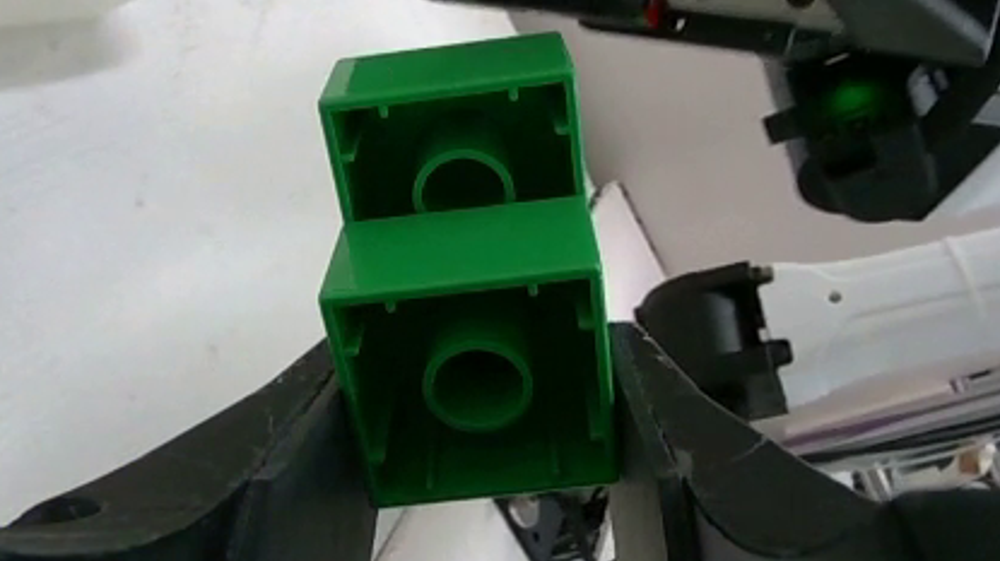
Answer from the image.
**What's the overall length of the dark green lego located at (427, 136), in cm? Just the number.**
6

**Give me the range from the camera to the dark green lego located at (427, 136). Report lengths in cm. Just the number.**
13

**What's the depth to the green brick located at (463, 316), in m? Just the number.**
0.12

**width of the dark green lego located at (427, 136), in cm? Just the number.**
3

